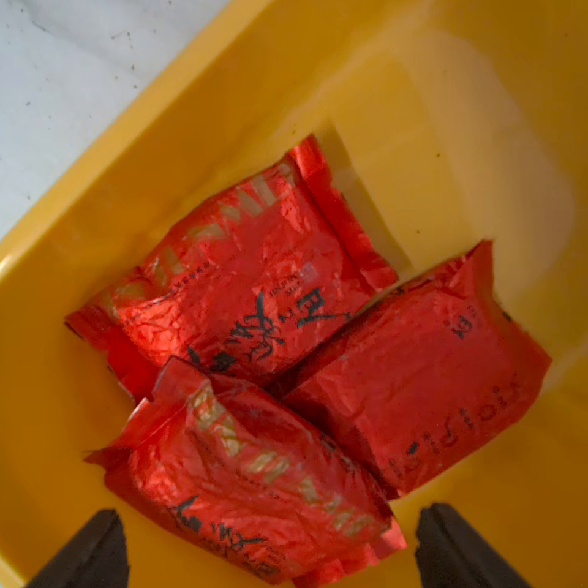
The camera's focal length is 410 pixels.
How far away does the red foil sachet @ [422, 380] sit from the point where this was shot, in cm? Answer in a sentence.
From where the picture was taken, the red foil sachet @ [422, 380] is about 13.8 cm away.
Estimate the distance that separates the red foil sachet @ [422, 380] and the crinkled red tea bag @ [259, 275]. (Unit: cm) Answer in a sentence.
The red foil sachet @ [422, 380] and the crinkled red tea bag @ [259, 275] are 6.4 cm apart.
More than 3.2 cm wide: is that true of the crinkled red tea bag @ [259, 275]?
Yes
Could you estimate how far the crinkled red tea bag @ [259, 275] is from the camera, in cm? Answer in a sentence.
The distance between the lens and the crinkled red tea bag @ [259, 275] is 13.2 cm.
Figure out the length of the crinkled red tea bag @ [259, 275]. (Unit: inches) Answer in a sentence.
The longest visible dimension of the crinkled red tea bag @ [259, 275] is 3.5 in.
